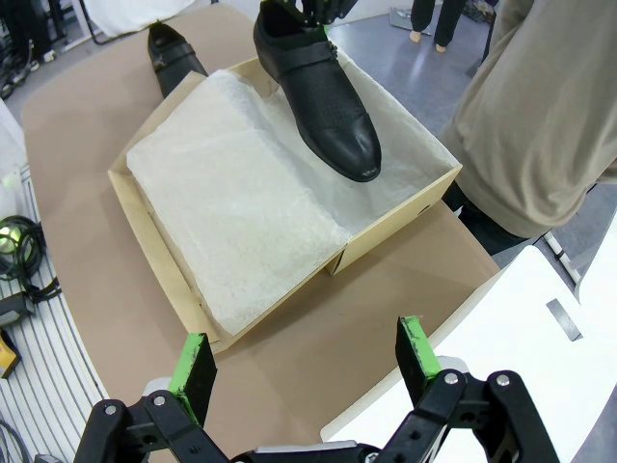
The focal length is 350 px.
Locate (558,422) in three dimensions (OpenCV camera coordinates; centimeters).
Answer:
(31.8, 23.4, 31.7)

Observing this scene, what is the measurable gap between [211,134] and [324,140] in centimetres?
18.0

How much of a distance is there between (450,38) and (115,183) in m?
2.607

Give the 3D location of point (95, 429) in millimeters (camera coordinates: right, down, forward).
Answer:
(-60, 54, 75)

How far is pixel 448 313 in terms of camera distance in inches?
18.62

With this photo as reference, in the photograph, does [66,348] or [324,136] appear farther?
[66,348]

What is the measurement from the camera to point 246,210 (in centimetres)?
42.4

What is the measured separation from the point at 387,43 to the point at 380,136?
7.035 ft

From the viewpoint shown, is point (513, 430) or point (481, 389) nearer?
point (513, 430)

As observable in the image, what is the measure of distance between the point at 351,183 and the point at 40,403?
0.714 meters

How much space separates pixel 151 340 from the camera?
1.405 feet

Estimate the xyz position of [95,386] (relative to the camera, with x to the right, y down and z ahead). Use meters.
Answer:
(-0.384, 0.265, 0.507)

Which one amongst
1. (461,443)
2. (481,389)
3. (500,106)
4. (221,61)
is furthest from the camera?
(221,61)

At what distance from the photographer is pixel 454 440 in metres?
0.340

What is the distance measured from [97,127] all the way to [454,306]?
70.8 centimetres

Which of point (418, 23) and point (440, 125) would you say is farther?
point (418, 23)

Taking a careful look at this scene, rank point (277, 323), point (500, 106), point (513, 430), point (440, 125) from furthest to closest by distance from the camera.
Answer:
point (440, 125), point (500, 106), point (277, 323), point (513, 430)

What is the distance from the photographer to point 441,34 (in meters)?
2.160

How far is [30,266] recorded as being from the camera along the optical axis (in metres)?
0.571

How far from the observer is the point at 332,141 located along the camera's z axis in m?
0.364

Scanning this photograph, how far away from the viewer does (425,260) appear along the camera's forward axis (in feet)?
1.653

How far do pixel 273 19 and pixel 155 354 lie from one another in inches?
17.88

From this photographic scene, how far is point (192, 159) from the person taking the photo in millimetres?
466
